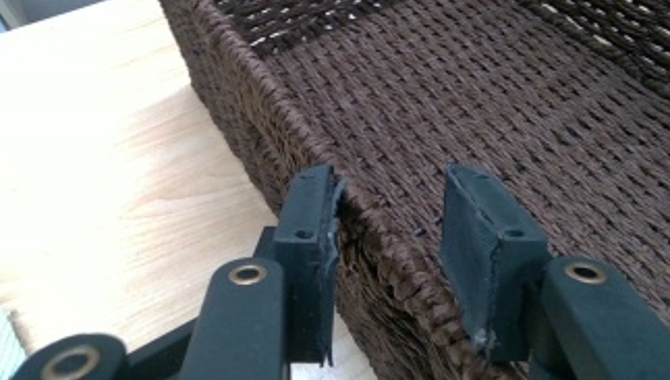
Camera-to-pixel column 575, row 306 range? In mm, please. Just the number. 62
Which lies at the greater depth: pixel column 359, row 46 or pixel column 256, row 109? pixel column 359, row 46
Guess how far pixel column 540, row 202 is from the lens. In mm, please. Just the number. 236
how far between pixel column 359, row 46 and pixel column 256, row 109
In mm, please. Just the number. 175
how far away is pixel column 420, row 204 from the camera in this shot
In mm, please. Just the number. 239
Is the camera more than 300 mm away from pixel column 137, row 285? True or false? false
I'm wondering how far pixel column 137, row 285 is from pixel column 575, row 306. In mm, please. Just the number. 211
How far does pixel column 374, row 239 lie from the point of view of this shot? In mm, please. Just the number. 92
